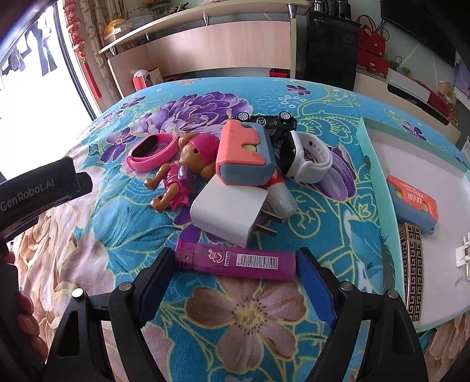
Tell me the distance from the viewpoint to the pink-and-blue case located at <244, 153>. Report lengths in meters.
Somewhere near 0.117 m.
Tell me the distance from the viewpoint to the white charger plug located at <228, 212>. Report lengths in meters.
Somewhere near 0.112 m.
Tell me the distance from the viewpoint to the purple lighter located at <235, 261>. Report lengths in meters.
Somewhere near 0.107 m.
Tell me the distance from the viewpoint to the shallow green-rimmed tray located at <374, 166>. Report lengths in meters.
Somewhere near 0.130 m.
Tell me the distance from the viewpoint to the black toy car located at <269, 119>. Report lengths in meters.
Somewhere near 0.167 m.
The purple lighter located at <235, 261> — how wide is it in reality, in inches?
About 0.8 in.
